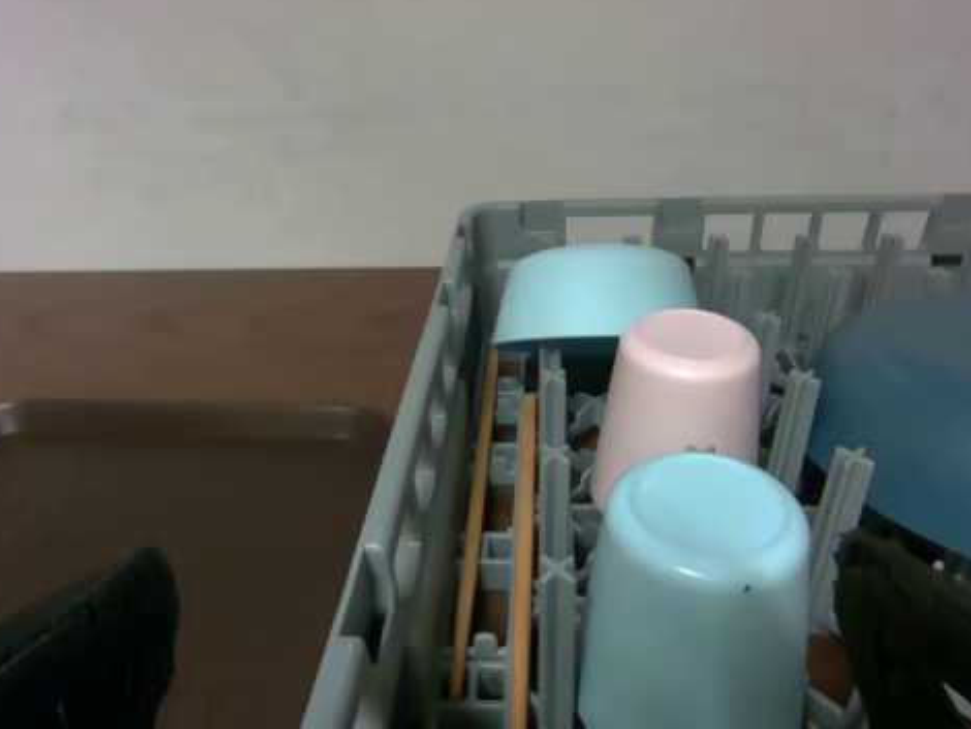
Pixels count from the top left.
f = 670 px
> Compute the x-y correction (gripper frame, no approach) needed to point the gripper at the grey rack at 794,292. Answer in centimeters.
Right 19.7 cm, then down 7.5 cm
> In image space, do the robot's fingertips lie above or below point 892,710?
Above
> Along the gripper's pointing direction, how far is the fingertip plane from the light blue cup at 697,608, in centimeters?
6.0 cm
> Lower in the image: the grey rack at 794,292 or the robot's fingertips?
The robot's fingertips
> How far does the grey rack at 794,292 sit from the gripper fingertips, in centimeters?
40.7 cm
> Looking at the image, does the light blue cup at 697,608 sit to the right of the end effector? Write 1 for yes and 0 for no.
1
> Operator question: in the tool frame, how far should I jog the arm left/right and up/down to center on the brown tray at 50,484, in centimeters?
Left 25.3 cm, then down 15.3 cm
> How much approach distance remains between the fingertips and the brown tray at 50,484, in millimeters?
240 mm
